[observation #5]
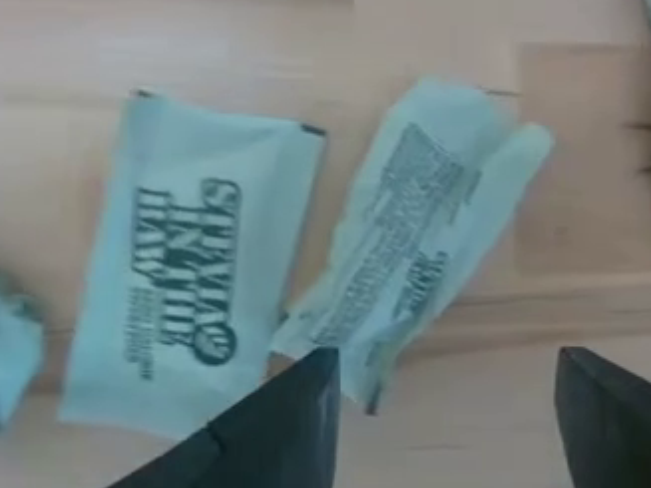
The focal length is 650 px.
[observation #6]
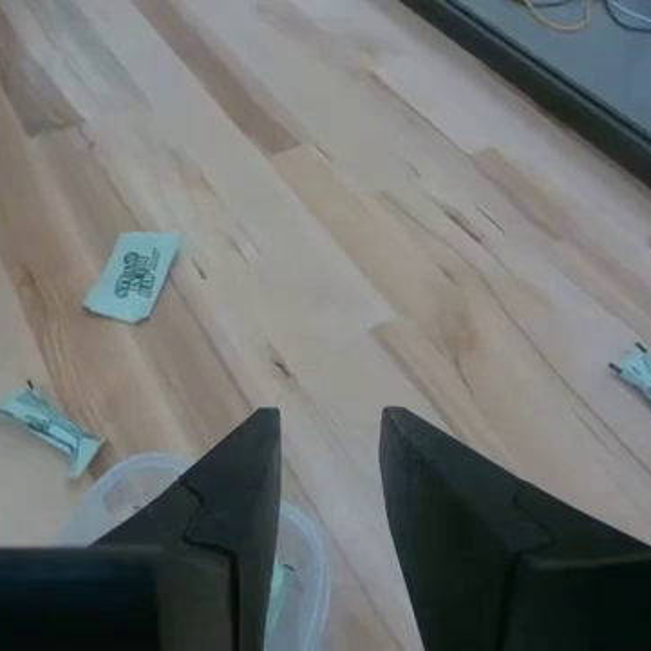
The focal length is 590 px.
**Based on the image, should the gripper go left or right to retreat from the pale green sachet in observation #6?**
right

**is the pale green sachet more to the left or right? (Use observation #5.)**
right

